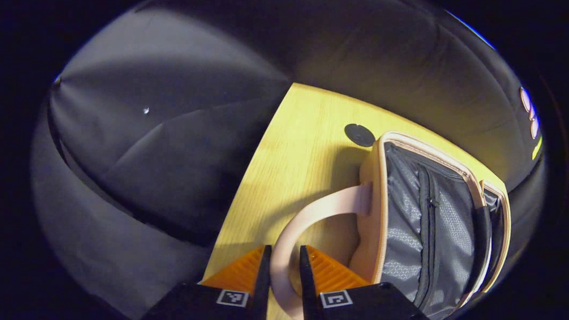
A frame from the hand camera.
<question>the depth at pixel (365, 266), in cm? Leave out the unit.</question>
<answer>9.6</answer>
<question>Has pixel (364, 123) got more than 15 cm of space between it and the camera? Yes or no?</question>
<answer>yes</answer>
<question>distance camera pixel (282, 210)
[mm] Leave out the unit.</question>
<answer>177</answer>
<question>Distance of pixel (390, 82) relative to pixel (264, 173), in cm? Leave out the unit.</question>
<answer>28.3</answer>
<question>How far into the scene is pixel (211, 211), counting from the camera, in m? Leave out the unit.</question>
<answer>0.222</answer>
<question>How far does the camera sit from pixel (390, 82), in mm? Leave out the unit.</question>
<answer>240</answer>
